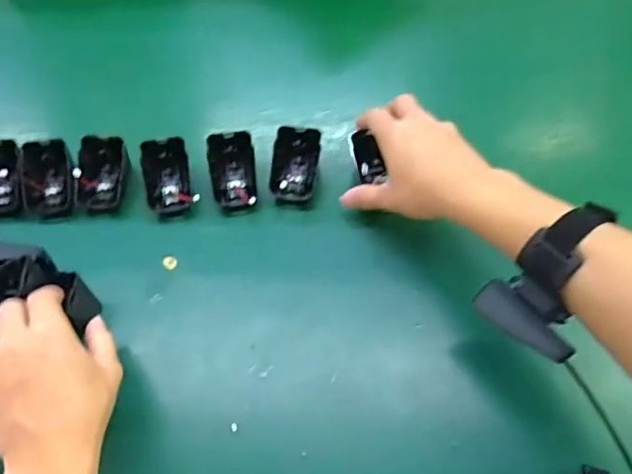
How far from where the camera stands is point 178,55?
38.67 inches

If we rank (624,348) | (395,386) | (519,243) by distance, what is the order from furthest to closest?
(395,386) > (519,243) > (624,348)

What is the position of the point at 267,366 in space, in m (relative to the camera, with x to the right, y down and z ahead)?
(-0.039, 0.102, 0.426)

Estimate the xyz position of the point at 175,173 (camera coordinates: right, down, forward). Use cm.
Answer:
(-13.6, -6.0, 53.3)

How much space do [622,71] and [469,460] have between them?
0.818m

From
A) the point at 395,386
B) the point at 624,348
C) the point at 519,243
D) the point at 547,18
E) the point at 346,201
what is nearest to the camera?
the point at 624,348

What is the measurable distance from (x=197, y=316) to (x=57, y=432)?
15.4cm

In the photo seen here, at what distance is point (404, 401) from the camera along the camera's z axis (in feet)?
1.331

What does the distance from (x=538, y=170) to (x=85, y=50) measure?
913 millimetres

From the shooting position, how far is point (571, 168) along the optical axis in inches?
43.22

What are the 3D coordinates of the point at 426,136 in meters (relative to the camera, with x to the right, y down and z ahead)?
(0.086, -0.077, 0.434)

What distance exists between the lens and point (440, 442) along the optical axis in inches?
15.45

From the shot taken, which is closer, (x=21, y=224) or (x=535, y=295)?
(x=535, y=295)

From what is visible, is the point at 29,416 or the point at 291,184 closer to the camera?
the point at 29,416

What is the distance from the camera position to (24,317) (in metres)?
0.355

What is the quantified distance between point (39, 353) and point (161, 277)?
0.497ft

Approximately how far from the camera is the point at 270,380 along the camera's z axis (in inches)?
16.52

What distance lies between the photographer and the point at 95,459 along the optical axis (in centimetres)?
32.9

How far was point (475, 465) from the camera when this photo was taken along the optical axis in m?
0.386

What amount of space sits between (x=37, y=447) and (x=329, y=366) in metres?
0.207

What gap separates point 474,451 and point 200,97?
2.679ft

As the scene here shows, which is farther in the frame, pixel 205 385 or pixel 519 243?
pixel 205 385

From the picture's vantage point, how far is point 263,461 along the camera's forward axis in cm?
39.0
